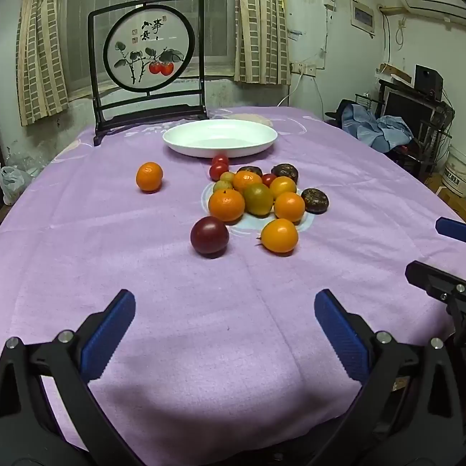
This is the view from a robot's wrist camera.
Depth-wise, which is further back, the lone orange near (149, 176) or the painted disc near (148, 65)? The painted disc, it's more distant.
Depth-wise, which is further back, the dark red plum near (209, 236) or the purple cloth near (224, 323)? The dark red plum, it's more distant.
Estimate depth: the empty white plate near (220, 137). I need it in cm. The empty white plate near (220, 137) sits about 51.0 cm away.
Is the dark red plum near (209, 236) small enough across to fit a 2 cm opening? No
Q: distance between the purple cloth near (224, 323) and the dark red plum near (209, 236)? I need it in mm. Best guess: 83 mm.
